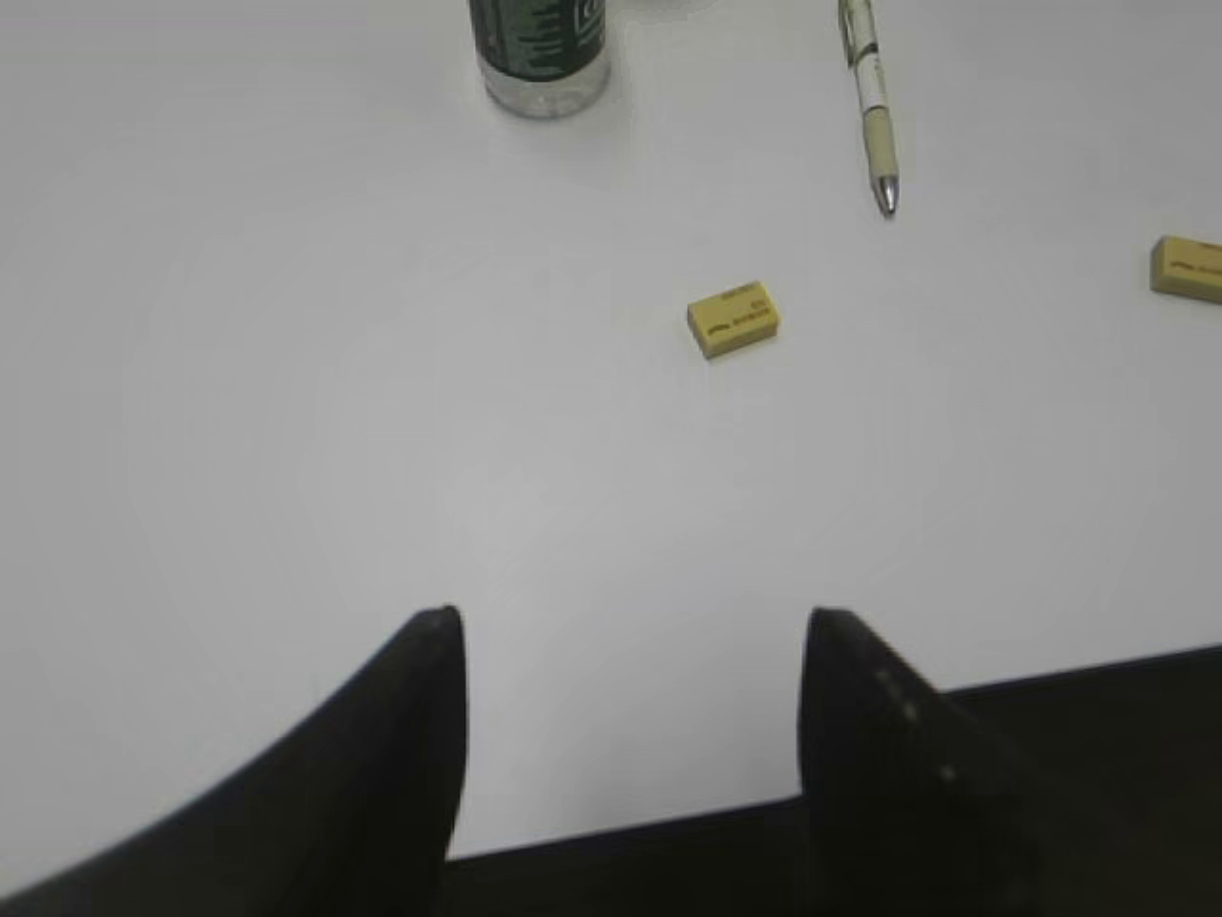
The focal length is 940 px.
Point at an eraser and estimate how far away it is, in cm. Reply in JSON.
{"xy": [736, 321], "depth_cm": 37.0}
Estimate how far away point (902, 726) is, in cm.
8.8
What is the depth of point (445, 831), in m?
0.109
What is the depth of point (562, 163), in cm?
41.9
